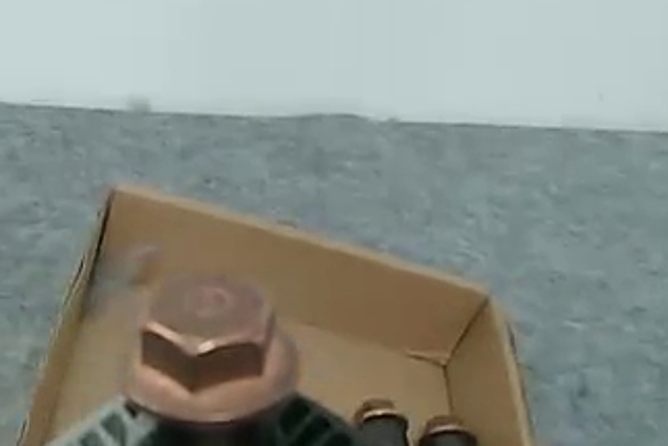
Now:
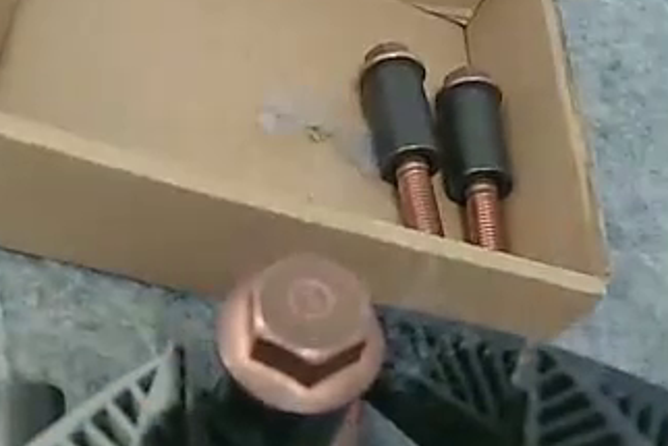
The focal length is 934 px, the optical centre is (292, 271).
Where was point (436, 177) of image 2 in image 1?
out of view
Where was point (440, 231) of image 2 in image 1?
out of view
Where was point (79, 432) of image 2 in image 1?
on the gripper
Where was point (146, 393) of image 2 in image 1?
on the gripper
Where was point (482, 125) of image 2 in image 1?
out of view
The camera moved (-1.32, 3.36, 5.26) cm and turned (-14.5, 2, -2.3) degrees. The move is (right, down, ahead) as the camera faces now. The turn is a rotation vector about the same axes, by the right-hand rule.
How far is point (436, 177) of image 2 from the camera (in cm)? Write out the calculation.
Match in image 1: out of view, so can't triangulate
Depth by eye ≈ 29.2 cm
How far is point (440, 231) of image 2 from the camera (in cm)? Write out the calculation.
Match in image 1: out of view, so can't triangulate
Depth by eye ≈ 27.5 cm
